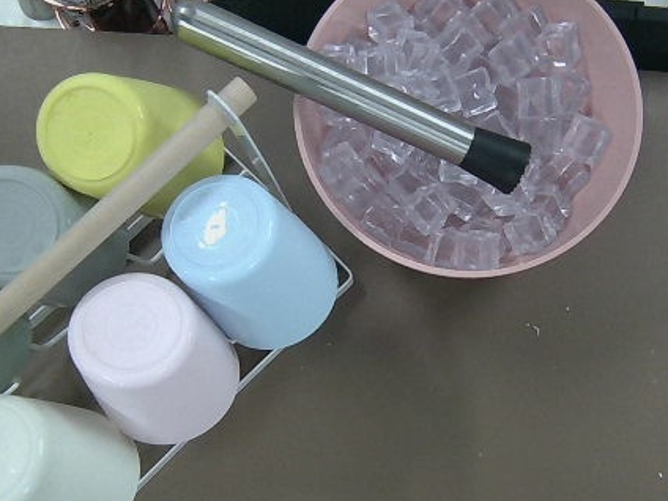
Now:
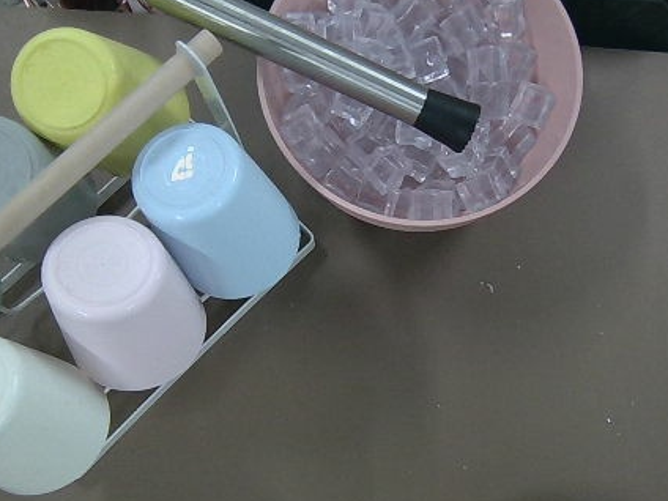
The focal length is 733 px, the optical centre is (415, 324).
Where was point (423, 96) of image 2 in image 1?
[469, 136]
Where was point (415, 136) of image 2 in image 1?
[460, 174]
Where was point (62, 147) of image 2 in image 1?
[89, 198]
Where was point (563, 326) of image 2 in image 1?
[612, 372]
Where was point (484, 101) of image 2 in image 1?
[534, 136]
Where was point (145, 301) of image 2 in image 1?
[174, 367]
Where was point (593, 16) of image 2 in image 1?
[652, 41]
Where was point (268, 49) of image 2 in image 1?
[305, 87]
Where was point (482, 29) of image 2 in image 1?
[534, 58]
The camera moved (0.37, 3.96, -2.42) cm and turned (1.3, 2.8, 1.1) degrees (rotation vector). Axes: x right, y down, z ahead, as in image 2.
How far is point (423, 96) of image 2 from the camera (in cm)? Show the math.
Same point in image 1: (469, 136)
Lens distortion: small
Without the rotation = (469, 136) rotated by (-1.3, -2.8, -1.1) degrees = (429, 153)
Parallax in y = 153 − 96 = 57 px
Pixels from centre = 153 − 324 = -171 px
Depth = (focal length × move down − pixels from centre × move ahead) / parallax = (733 × 3.96 − (-171) × (-2.42)) / 57 = (2902.68 − 413.82) / 57 = 2488.86 / 57 = 43.7 cm
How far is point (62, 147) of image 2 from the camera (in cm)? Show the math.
Same point in image 1: (89, 198)
Lens distortion: small
Without the rotation = (89, 198) rotated by (-1.3, -2.8, -1.1) degrees = (44, 219)
Parallax in y = 219 − 147 = 72 px
Pixels from centre = 219 − 324 = -105 px
Depth = (focal length × move down − pixels from centre × move ahead) / parallax = (733 × 3.96 − (-105) × (-2.42)) / 72 = (2902.68 − 254.1) / 72 = 2648.58 / 72 = 36.8 cm
